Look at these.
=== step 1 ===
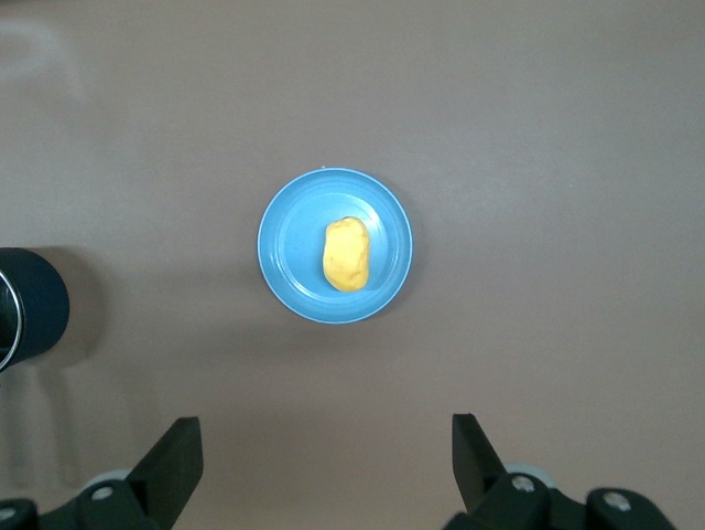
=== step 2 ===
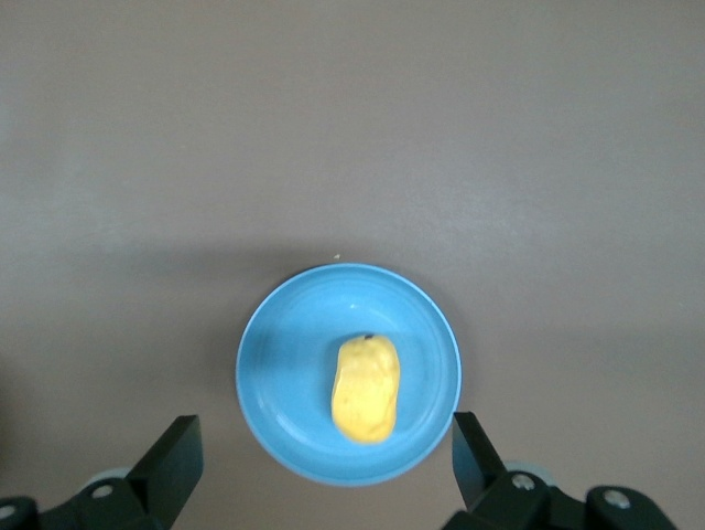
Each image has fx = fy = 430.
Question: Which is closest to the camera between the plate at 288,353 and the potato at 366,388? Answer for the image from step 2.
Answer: the potato

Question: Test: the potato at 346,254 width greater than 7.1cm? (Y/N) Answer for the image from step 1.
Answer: N

